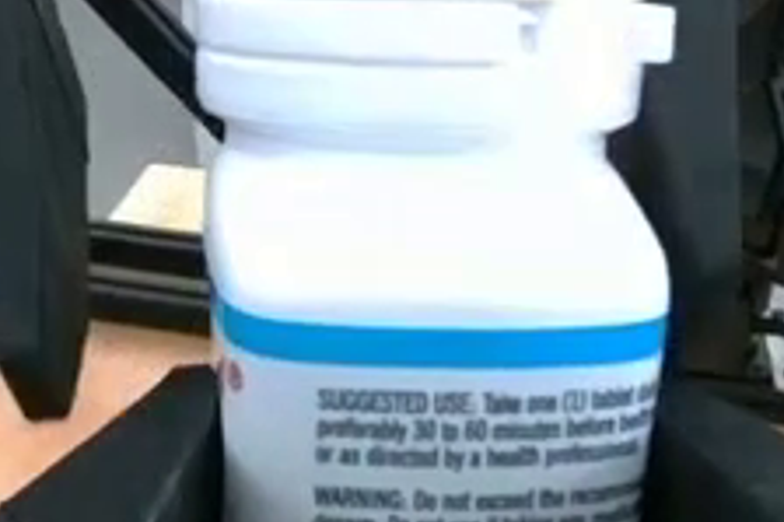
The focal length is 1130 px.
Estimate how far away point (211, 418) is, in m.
0.092
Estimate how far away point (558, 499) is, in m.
0.086
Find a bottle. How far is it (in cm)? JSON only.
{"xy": [439, 264], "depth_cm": 8.3}
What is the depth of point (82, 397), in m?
0.566
